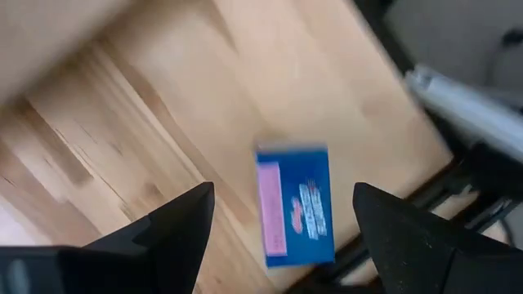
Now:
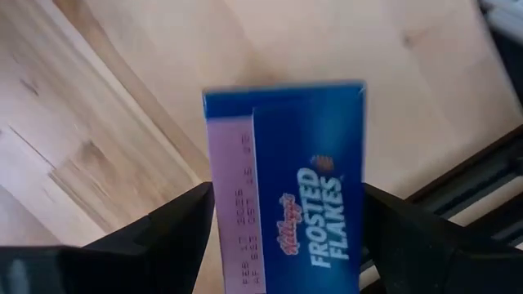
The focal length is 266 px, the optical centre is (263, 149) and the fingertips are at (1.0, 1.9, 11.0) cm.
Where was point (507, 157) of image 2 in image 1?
[442, 184]
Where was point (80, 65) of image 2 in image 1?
[150, 132]
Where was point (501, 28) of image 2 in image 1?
[426, 101]
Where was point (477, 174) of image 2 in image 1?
[424, 196]
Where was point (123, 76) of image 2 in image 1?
[178, 137]
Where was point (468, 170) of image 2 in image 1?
[417, 194]
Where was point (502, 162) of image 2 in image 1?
[440, 187]
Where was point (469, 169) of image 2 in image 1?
[418, 195]
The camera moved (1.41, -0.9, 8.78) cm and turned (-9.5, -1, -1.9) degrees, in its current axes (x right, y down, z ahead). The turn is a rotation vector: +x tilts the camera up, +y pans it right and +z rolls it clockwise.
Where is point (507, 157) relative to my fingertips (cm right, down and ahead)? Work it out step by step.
Match in image 1: (442, 184)
Lens distortion: small
Corrected for the turn = (442, 184) rotated by (9.5, 1, 1.9) degrees = (446, 146)
Shift in x = 446 − 507 = -61 px
Pixels from centre = 446 − 263 = 183 px
Depth = (focal length × move right − pixels from centre × move ahead) / shift = (266 × 1.41 − 183 × 8.78) / (-61) = (375.06 − 1606.74) / (-61) = -1231.68 / (-61) = 20.2 cm
Right of the camera ≈ 18.9 cm
Down from the camera ≈ 0.6 cm
Offset = (right, down, depth) − fingertips = (18.9, 0.6, 20.2) − (1.0, 1.9, 11.0) = (17.9, -1.3, 9.2) cm
Between the fingers? no
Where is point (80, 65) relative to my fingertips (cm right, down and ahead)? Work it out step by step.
Match in image 1: (150, 132)
Lens distortion: small
Corrected for the turn = (150, 132) rotated by (9.5, 1, 1.9) degrees = (154, 83)
Shift in x = 154 − 80 = 74 px
Pixels from centre = 154 − 263 = -109 px
Depth = (focal length × move right − pixels from centre × move ahead) / shift = (266 × 1.41 − (-109) × 8.78) / 74 = (375.06 − (-957.02)) / 74 = 1332.08 / 74 = 18.0 cm
Right of the camera ≈ -12.6 cm
Down from the camera ≈ -5.8 cm
Offset = (right, down, depth) − fingertips = (-12.6, -5.8, 18.0) − (1.0, 1.9, 11.0) = (-13.6, -7.7, 7.0) cm
Between the fingers? no
